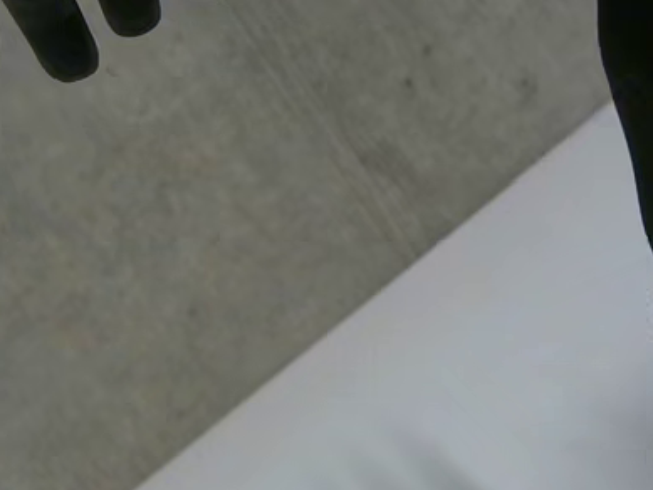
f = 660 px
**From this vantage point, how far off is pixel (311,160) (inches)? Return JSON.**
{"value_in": 25.3}

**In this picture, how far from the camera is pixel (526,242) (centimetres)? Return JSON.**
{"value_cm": 55.6}

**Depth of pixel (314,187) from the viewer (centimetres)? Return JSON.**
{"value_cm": 64.6}

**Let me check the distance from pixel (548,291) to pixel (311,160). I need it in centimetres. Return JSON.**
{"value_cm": 26.7}

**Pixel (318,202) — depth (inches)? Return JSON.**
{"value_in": 25.6}

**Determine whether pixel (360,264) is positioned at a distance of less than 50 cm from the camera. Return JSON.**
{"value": false}

